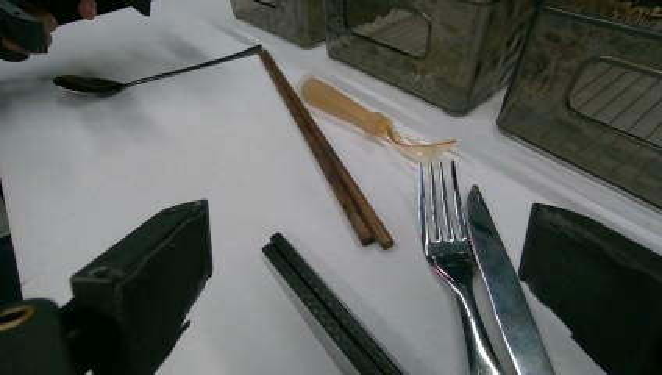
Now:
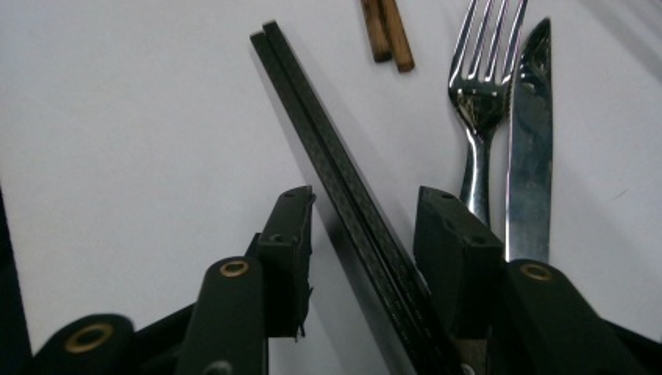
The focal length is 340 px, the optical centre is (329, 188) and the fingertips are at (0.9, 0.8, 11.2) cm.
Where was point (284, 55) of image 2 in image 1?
[291, 256]
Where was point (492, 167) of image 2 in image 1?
[482, 311]
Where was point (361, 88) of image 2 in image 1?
[358, 269]
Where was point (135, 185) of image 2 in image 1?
out of view
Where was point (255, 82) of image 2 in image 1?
[273, 284]
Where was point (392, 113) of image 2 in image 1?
[389, 284]
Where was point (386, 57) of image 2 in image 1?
[370, 240]
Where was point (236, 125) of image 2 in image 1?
[265, 326]
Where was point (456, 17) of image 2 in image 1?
[413, 198]
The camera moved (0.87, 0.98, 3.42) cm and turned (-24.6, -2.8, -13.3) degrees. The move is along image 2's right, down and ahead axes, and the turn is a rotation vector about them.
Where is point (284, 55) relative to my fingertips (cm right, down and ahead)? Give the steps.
Match in image 1: (291, 256)
Lens distortion: small
With the camera's turn undone = (291, 256) rotated by (24.6, 2.8, 13.3) degrees = (310, 100)
Shift in y = 100 - 55 = 45 px
Pixels from centre = 100 - 188 = -88 px
Depth = (focal length * move down - pixels from centre * move ahead) / shift = (340 * 0.98 - (-88) * 3.42) / 45 = (333.2 - (-300.96)) / 45 = 634.16 / 45 = 14.1 cm
Right of the camera = (x - centre x) * depth / focal length = (284 - 329) * 14.1 / 340 = -1.9 cm
Down from the camera = (y - centre y) * depth / focal length = (55 - 188) * 14.1 / 340 = -5.5 cm
From the fingertips = (right, down, depth) - fingertips = (-1.9, -5.5, 14.1) - (0.9, 0.8, 11.2) = (-2.8, -6.3, 2.9) cm
Between the fingers? no
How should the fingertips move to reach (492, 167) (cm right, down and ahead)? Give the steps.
Match in image 1: (482, 311)
Lens distortion: small
With the camera's turn undone = (482, 311) rotated by (24.6, 2.8, 13.3) degrees = (475, 194)
Shift in y = 194 - 167 = 27 px
Pixels from centre = 194 - 188 = 6 px
Depth = (focal length * move down - pixels from centre * move ahead) / shift = (340 * 0.98 - 6 * 3.42) / 27 = (333.2 - 20.52) / 27 = 312.68 / 27 = 11.6 cm
Right of the camera = (x - centre x) * depth / focal length = (492 - 329) * 11.6 / 340 = 5.6 cm
Down from the camera = (y - centre y) * depth / focal length = (167 - 188) * 11.6 / 340 = -0.7 cm
From the fingertips = (right, down, depth) - fingertips = (5.6, -0.7, 11.6) - (0.9, 0.8, 11.2) = (4.7, -1.5, 0.4) cm
Between the fingers? maybe
